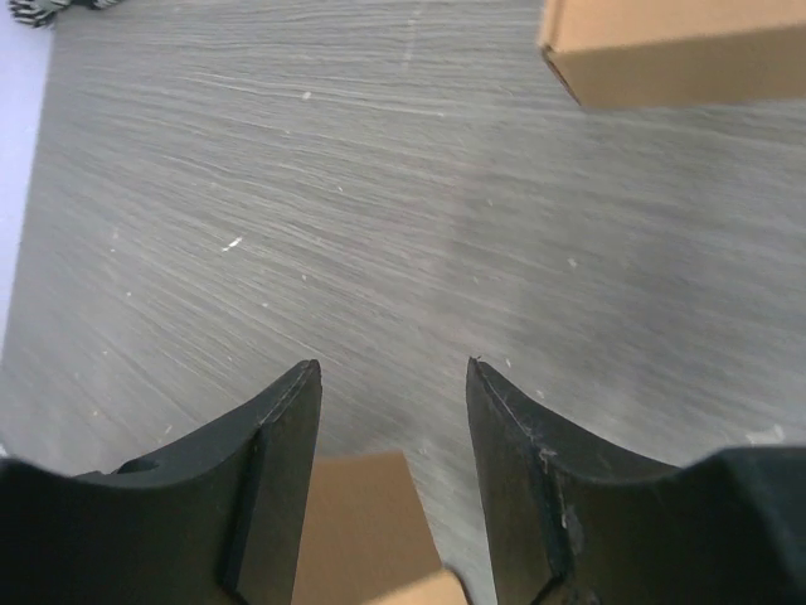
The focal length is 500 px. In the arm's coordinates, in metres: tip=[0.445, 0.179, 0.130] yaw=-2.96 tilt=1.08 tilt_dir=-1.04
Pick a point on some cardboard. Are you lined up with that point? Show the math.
Cardboard: at (622, 53)
Where the gripper would land, going straight down: (518, 363)
Error right in the image ≈ 0.063 m
Error up in the image ≈ 0.105 m
Image right, in the arm's axes = (cos(yaw), sin(yaw)) = (cos(-2.96), sin(-2.96)) = (-0.984, -0.181)
Image up, in the arm's axes = (-sin(yaw), cos(yaw)) = (0.181, -0.984)
Move = error right * image right + error up * image up = 0.063 * (-0.984, -0.181) + 0.105 * (0.181, -0.984) = (-0.043, -0.115) m
Target = tip + move = (0.445, 0.179) + (-0.043, -0.115) = (0.402, 0.064) m
Distance to move = sqrt((-0.043)^2 + (-0.115)^2) = 0.123 m
Lined up (within 0.02 m)? 0.123 >= 0.02, so no
